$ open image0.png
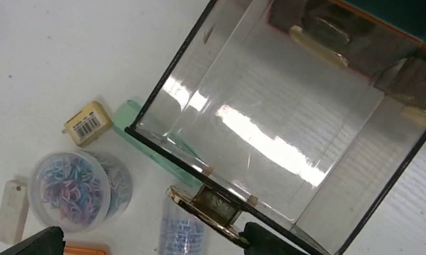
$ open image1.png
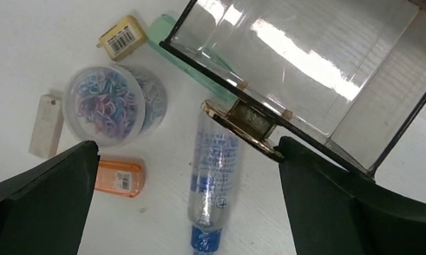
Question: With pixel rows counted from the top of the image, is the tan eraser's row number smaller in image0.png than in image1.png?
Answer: no

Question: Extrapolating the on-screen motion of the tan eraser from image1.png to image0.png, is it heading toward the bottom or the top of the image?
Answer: the bottom

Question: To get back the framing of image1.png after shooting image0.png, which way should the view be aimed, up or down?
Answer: down

